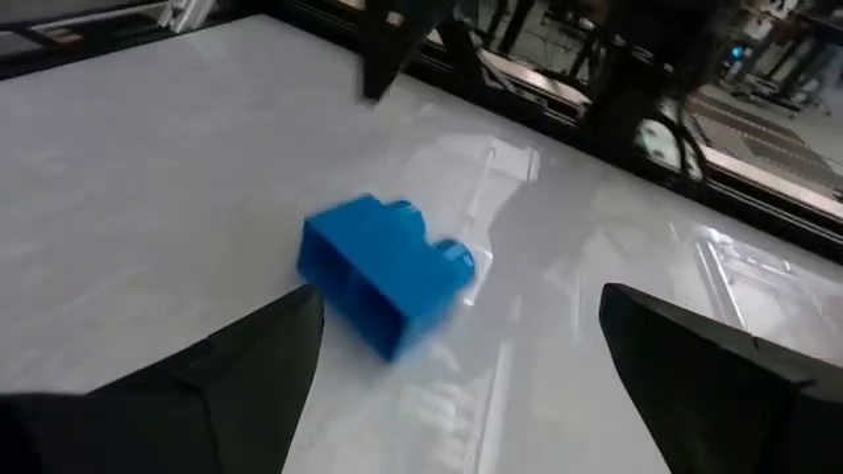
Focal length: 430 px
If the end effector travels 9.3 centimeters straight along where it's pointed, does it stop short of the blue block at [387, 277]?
No.
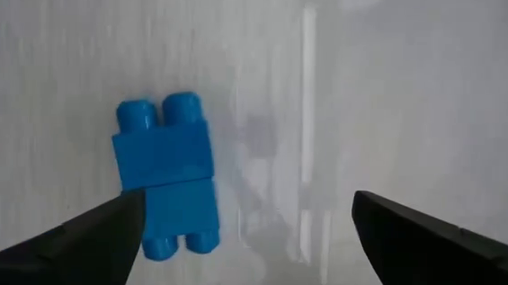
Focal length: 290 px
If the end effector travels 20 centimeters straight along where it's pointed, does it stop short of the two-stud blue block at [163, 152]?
No.
